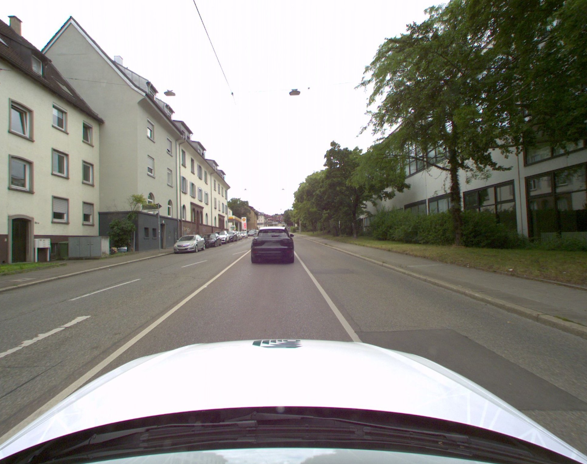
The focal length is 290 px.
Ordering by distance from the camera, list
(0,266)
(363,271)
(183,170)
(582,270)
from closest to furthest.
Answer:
1. (582,270)
2. (363,271)
3. (0,266)
4. (183,170)

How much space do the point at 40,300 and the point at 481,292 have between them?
33.6 feet

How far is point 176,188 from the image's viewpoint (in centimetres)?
2991

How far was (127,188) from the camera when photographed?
70.1ft

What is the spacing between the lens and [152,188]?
24194mm

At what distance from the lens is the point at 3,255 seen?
13.5 metres

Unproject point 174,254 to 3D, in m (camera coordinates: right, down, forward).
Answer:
(-8.63, 1.61, 20.59)

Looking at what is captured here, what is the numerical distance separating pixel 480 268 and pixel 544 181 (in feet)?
35.7

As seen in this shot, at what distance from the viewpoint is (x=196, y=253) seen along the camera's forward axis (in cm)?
2047

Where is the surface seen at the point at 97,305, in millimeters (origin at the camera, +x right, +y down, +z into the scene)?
(-4198, 1557, 5981)

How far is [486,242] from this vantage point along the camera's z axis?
1480 cm

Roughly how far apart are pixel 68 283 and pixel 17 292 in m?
1.47

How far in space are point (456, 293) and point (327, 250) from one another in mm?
13833

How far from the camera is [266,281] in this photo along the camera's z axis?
8502 millimetres

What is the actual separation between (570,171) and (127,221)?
2478cm

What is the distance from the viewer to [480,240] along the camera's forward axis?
15.2 metres

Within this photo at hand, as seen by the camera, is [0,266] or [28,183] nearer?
[0,266]

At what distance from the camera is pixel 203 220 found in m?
41.0

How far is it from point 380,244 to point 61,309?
18335mm

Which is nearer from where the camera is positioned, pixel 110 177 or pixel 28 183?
pixel 28 183

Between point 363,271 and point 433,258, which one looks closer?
point 363,271

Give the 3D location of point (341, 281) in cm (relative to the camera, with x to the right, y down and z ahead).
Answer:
(133, 141, 855)

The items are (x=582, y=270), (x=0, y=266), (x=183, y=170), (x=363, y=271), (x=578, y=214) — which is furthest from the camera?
(x=183, y=170)
